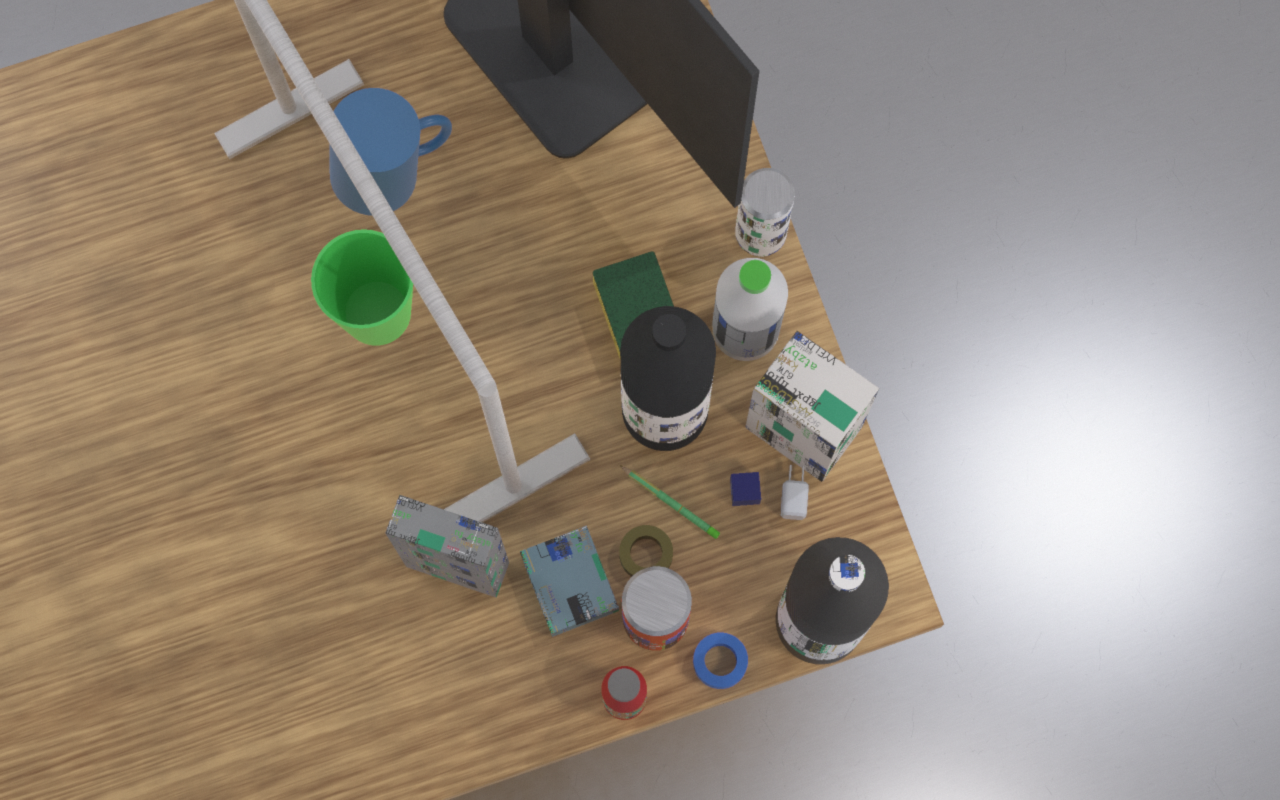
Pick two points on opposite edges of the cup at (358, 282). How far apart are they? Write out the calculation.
True size ≈ 10.6 cm
Opposite edges: (333, 240), (393, 340)
Size in the image = √((393 − 333)² + (340 − 240)²) = 117 px
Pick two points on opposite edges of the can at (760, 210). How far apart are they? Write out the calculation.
True size ≈ 5.1 cm
Opposite edges: (739, 206), (790, 217)
Size in the image = √((790 − 739)² + (217 − 206)²) = 52 px
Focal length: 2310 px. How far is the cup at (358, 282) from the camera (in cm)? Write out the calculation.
Distance from the camera = focal length × true size ÷ size in the image = 2310 × 10.6 ÷ 117 = 209.3 cm
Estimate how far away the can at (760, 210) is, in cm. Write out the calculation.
Distance from the camera = focal length × true size ÷ size in the image = 2310 × 5.1 ÷ 52 = 226.6 cm
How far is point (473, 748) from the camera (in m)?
2.267
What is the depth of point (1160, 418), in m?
3.138
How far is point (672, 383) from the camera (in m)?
2.092
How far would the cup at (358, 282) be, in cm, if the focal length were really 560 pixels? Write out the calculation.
Distance from the camera = focal length × true size ÷ size in the image = 560 × 10.6 ÷ 117 = 50.7 cm
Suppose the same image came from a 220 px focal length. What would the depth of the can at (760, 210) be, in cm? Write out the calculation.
Distance from the camera = focal length × true size ÷ size in the image = 220 × 5.1 ÷ 52 = 21.6 cm
